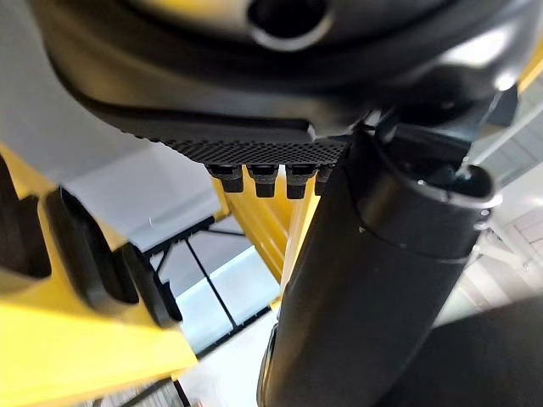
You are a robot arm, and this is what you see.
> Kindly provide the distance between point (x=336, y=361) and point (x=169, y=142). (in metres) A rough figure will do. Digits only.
0.08
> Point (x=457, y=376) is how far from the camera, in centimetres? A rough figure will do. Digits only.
9
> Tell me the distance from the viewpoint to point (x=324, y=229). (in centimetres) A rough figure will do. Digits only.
7
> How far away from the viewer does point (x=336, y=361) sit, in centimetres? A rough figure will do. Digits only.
8
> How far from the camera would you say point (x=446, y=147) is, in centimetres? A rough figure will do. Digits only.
5
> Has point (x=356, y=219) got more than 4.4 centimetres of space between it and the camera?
Yes
